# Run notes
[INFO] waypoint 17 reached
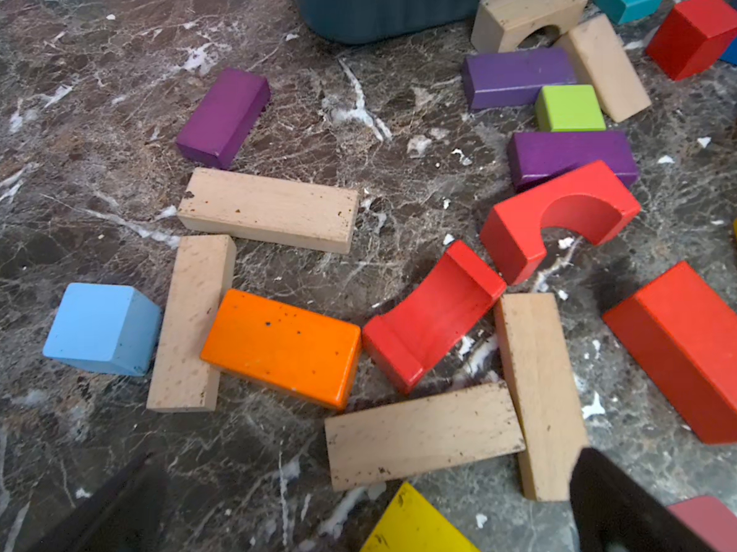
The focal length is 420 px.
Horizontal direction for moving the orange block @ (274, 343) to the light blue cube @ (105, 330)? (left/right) left
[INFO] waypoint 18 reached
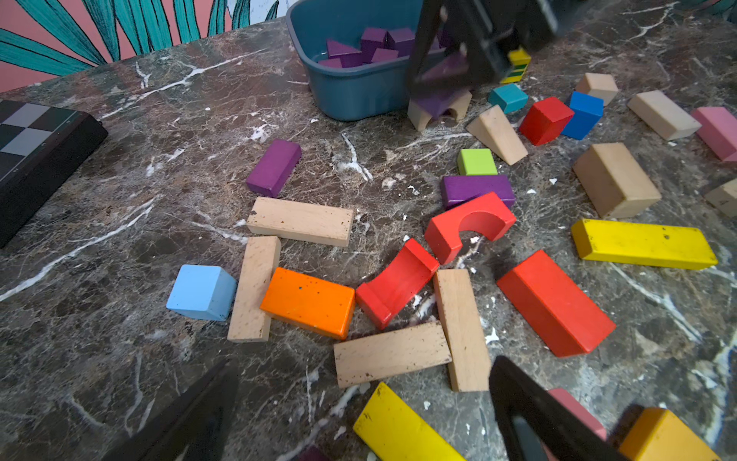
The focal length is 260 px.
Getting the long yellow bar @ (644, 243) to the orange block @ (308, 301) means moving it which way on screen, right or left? left
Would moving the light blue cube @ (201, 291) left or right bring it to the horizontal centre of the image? right
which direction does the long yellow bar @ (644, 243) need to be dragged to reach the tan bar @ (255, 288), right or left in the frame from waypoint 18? left
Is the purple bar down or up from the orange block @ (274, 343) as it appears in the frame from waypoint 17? up
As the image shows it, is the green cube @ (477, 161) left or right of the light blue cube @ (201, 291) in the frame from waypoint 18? right
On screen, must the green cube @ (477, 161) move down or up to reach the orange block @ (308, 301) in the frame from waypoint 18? down
